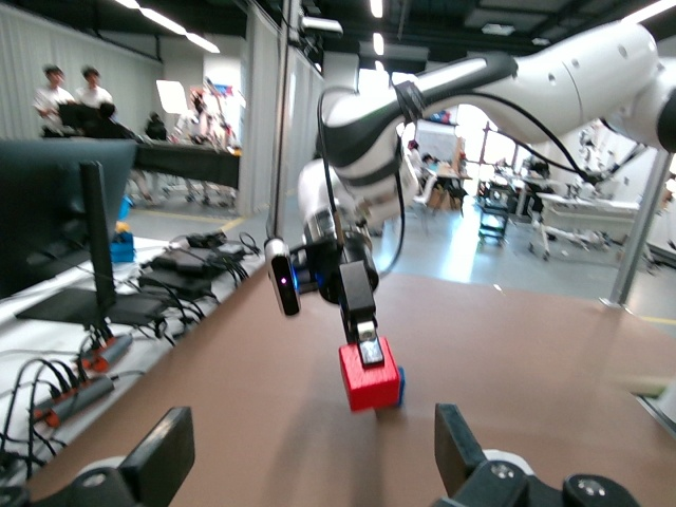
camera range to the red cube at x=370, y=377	0.466 metres
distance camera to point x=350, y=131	0.510 metres
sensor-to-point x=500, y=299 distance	1.327 metres
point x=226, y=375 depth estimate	0.753 metres
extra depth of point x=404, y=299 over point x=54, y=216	0.354 metres
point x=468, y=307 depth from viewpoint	1.221 metres
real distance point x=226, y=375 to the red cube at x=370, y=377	0.386 metres
